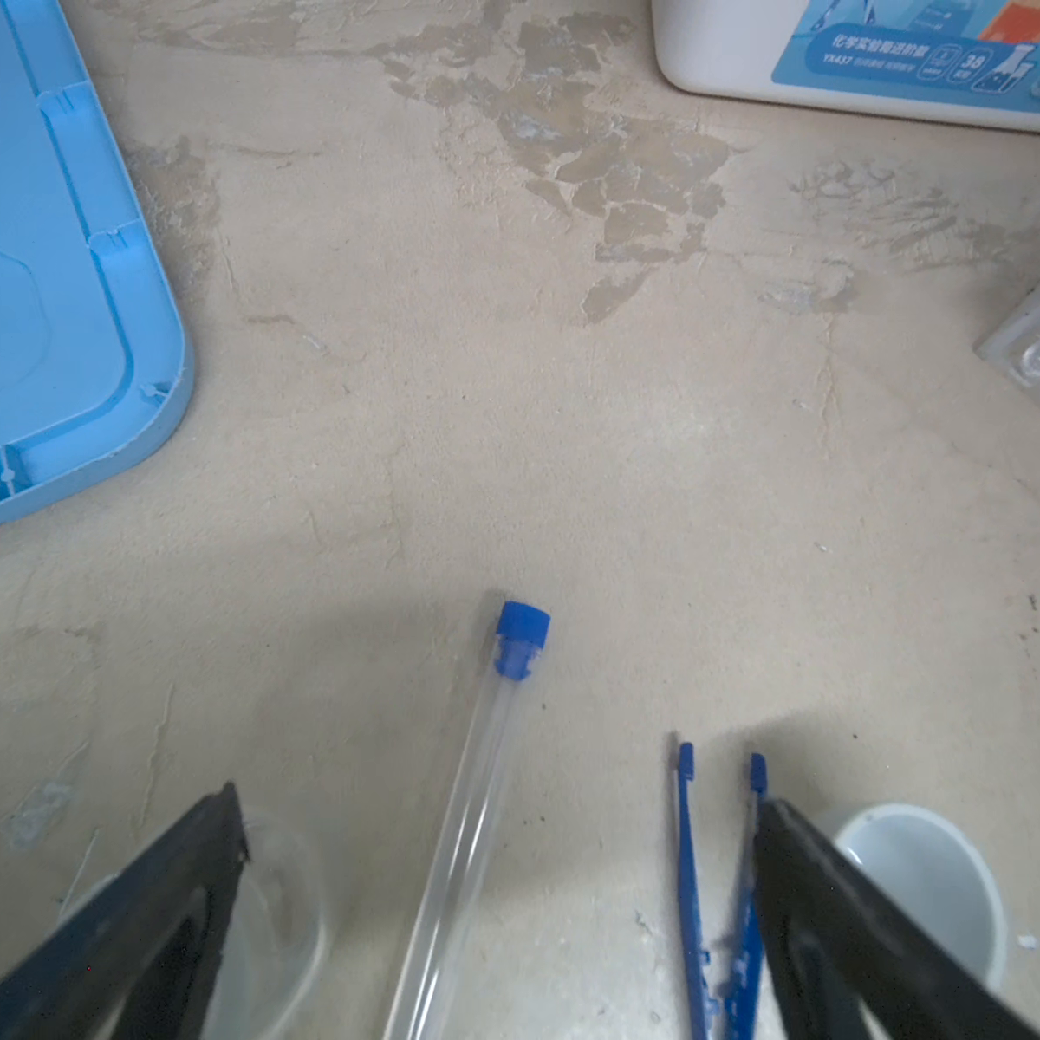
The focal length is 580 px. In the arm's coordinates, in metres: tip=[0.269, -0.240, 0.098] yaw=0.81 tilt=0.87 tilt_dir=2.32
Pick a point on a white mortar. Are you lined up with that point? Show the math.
White mortar: at (929, 874)
Going straight down, the gripper lands at: (467, 806)
Error right in the image ≈ 0.119 m
Error up in the image ≈ -0.015 m
Image right, in the arm's axes = (cos(yaw), sin(yaw)) = (cos(0.81), sin(0.81)) = (0.689, 0.724)
Image up, in the arm's axes = (-sin(yaw), cos(yaw)) = (-0.724, 0.689)
Move = error right * image right + error up * image up = 0.119 * (0.689, 0.724) + (-0.015) * (-0.724, 0.689) = (0.093, 0.076) m
New position = tip + move = (0.269, -0.240) + (0.093, 0.076) = (0.362, -0.164) m
Length of the move = sqrt(0.093^2 + 0.076^2) = 0.120 m
Lined up (within 0.02 m)? 0.120 >= 0.02, so no
